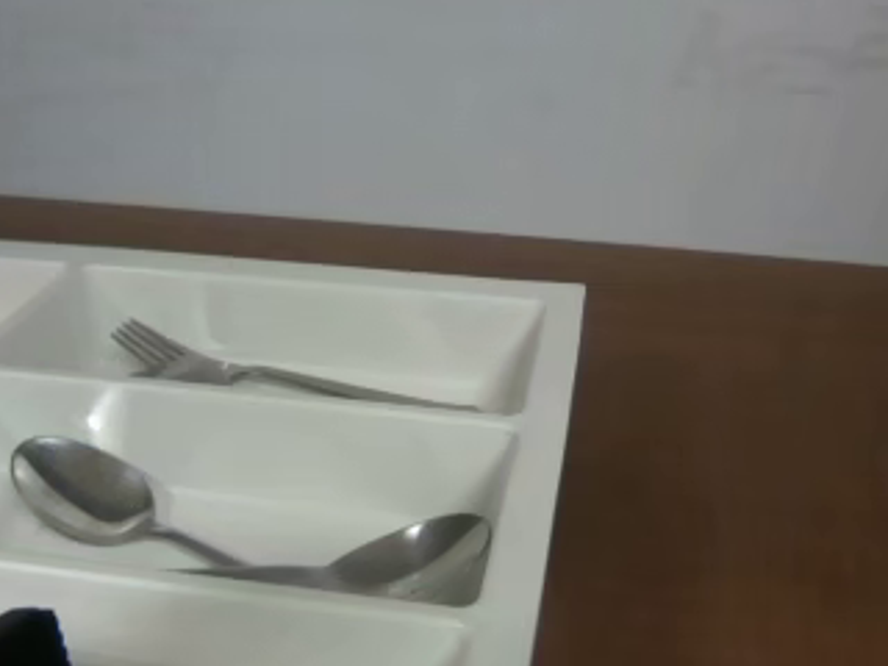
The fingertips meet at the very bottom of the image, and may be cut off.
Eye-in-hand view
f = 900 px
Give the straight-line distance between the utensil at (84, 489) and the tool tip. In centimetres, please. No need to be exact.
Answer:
31
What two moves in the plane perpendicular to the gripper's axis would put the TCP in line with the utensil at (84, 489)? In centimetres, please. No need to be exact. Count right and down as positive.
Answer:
[-17, 14]
